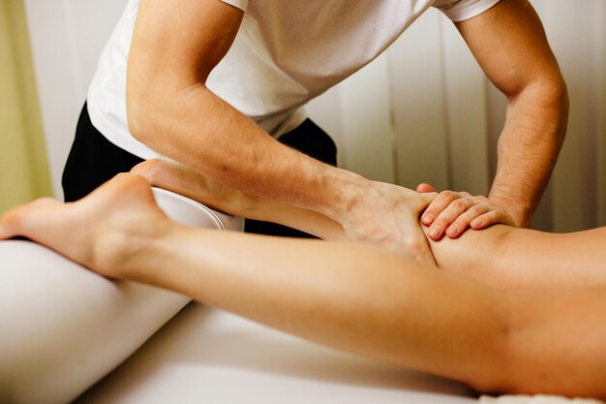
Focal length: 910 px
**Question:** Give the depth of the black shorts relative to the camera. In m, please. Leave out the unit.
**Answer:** 1.24

